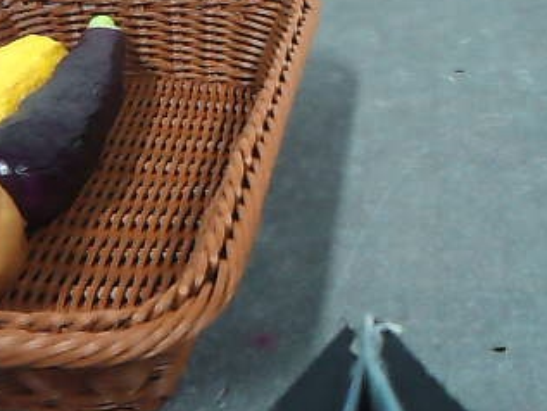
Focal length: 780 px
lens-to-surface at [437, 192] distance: 37 centimetres.
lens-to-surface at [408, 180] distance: 39 centimetres.
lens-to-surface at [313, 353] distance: 29 centimetres.
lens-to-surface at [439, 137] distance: 42 centimetres.
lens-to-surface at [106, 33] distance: 42 centimetres.
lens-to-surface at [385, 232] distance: 35 centimetres.
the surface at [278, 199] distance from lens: 38 centimetres.
